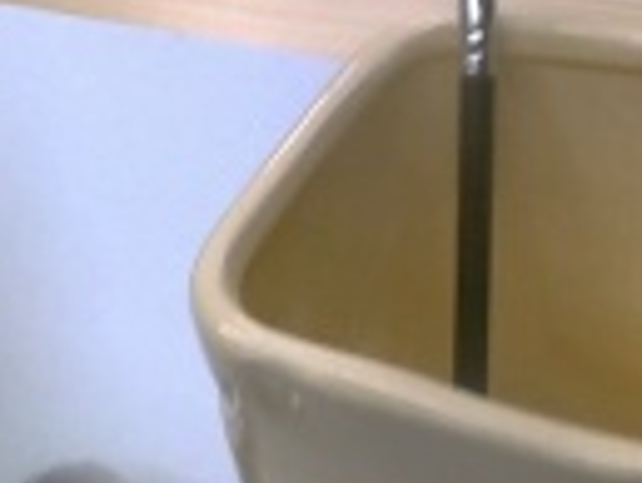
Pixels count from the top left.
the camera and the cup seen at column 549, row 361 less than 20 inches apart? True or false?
True.
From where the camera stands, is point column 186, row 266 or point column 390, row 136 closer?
Point column 390, row 136.
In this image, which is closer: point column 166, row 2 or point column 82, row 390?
Point column 82, row 390.
